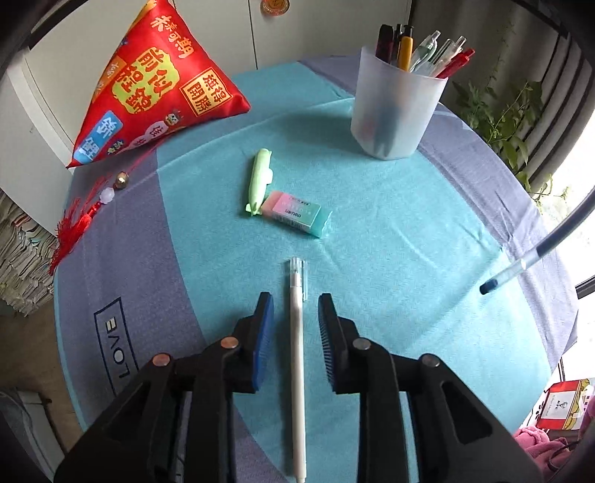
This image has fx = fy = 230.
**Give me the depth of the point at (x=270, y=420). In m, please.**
0.107

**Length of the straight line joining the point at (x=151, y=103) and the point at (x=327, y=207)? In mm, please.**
192

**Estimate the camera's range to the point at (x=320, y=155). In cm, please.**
19.8

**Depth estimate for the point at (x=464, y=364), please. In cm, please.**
11.4

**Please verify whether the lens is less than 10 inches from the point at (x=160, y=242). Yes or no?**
Yes

